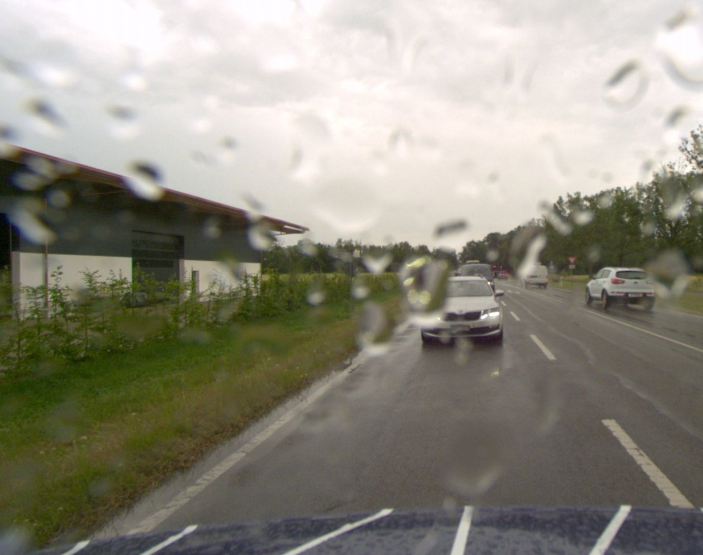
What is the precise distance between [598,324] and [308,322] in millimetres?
10483

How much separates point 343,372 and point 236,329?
8050 millimetres

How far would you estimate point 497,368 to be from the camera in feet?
24.0

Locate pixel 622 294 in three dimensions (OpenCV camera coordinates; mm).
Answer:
(9298, 619, 14108)

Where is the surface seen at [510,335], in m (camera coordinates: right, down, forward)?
(3.94, 1.45, 10.77)

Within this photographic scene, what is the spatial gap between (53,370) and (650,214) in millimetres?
37770

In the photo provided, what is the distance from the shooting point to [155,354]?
11673 millimetres

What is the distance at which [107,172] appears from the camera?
2779 cm

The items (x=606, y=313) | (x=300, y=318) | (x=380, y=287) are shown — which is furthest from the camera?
(x=380, y=287)

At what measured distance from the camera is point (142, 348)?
38.2 feet

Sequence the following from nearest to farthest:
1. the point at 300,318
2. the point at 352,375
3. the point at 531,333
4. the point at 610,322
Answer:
the point at 352,375 → the point at 531,333 → the point at 610,322 → the point at 300,318

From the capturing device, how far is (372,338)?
36.9ft

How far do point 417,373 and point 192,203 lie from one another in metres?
31.2

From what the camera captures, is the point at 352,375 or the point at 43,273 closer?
the point at 352,375

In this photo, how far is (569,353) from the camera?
27.0 ft

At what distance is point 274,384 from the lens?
22.8 feet

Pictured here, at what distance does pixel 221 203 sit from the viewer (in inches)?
1503

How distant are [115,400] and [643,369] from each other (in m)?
8.55

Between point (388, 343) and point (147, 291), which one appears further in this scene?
point (147, 291)

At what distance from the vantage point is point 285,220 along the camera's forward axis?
49.5m

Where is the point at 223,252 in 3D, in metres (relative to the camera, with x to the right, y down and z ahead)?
(-11.25, -2.38, 48.91)

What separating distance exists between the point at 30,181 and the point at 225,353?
23400 mm

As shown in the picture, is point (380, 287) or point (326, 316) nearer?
point (326, 316)
